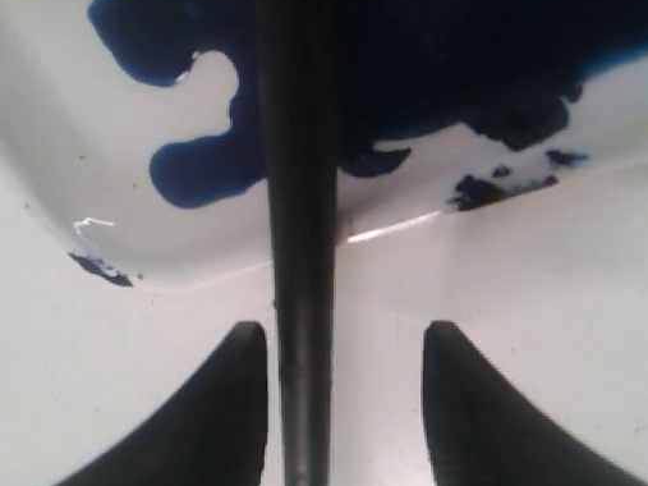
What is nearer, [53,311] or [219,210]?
[219,210]

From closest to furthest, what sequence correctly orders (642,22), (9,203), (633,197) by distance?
(642,22) → (633,197) → (9,203)

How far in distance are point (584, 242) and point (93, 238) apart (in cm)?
10.8

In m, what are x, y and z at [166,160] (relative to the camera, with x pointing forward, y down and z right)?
(0.138, -0.018, -0.035)

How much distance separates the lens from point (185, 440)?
8.0 cm

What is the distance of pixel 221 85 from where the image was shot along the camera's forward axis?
124mm

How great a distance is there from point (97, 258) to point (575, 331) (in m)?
0.108

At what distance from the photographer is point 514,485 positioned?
70 millimetres

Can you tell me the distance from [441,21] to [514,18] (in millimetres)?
11

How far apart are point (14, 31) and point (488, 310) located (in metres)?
0.117

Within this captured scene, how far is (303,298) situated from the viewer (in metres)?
0.140

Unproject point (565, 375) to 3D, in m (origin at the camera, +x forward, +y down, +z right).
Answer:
(0.138, 0.028, 0.052)

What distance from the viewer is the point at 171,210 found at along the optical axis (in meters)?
0.144

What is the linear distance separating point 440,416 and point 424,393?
1.2 centimetres

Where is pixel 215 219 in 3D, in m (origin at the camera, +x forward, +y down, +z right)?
(0.140, -0.005, -0.024)

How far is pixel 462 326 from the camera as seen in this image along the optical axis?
5.50 inches

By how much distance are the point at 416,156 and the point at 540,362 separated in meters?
0.057

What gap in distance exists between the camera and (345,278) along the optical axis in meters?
0.143

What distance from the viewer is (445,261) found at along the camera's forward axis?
0.132m

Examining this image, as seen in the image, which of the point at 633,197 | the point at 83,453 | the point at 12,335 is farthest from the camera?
the point at 83,453

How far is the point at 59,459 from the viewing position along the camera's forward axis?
23.0 cm

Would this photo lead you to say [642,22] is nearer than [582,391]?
Yes

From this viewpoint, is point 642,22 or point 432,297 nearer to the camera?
point 642,22
